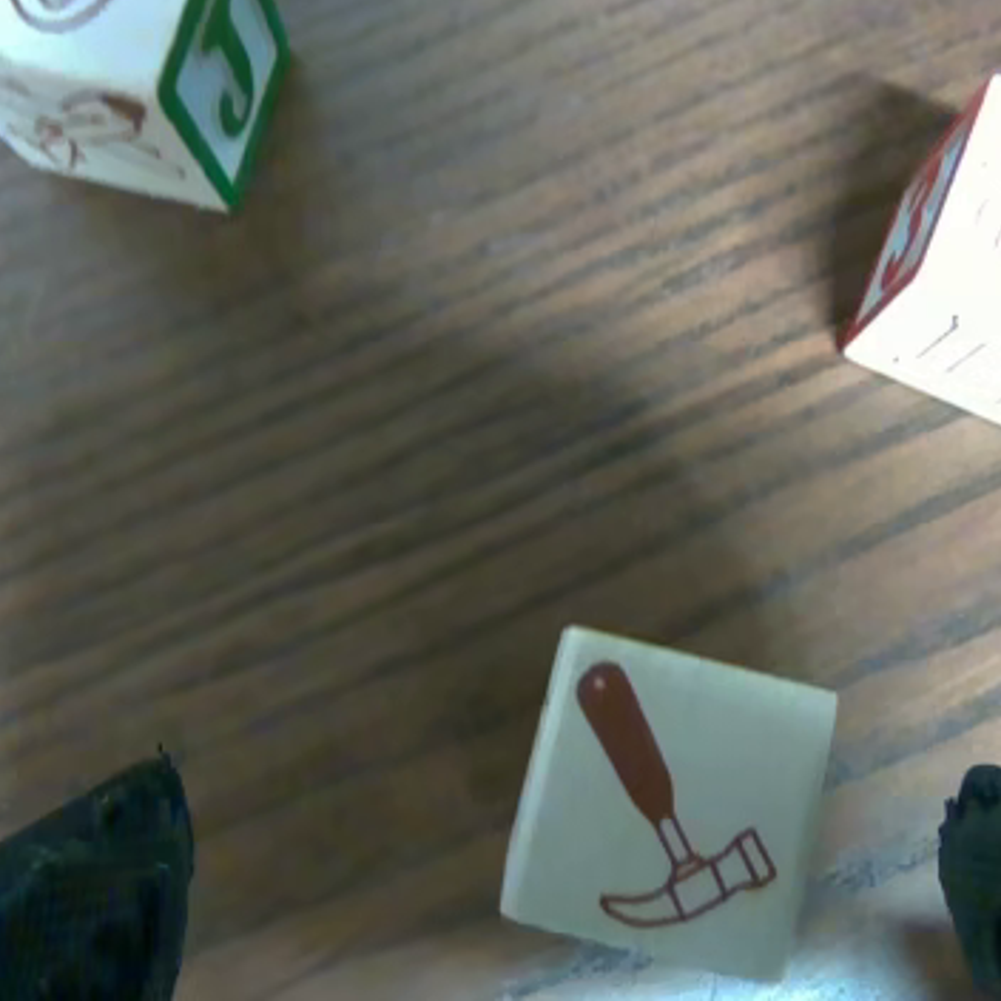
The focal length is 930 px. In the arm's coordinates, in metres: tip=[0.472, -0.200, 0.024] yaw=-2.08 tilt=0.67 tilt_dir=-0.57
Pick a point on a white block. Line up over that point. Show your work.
White block: pixel (112, 66)
Where the gripper would land: (559, 818)
Gap right in the image ≈ -0.054 m
Gap up in the image ≈ 0.084 m
Image right, in the arm's axes = (cos(yaw), sin(yaw)) = (cos(-2.08), sin(-2.08)) = (-0.487, -0.873)
Image up, in the arm's axes = (-sin(yaw), cos(yaw)) = (0.873, -0.487)
Move = gap right × image right + gap up × image up = -0.054 × (-0.487, -0.873) + 0.084 × (0.873, -0.487) = (0.100, 0.006) m
Goal = tip + move = (0.472, -0.200) + (0.100, 0.006) = (0.572, -0.194) m
Distance to move = √(0.100² + 0.006²) = 0.100 m
Lined up before the move (within 0.02 m)? 0.100 ≥ 0.02, so no
